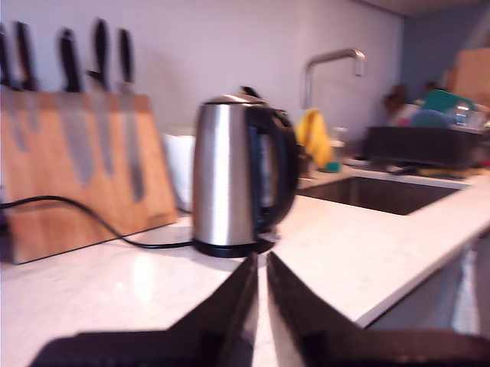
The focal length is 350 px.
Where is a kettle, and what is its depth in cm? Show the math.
Pixel: (233, 222)
Edges: (193, 176), (298, 176)
Size in pixels = 298 − 193 = 105 px
True size ≈ 16.6 cm
Depth = focal length × true size ÷ size in pixels = 350 × 16.6 ÷ 105 = 55.3 cm
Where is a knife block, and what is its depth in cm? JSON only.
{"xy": [47, 228], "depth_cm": 56.4}
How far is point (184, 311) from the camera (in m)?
0.419
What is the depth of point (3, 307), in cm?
43.6
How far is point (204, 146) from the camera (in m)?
0.519
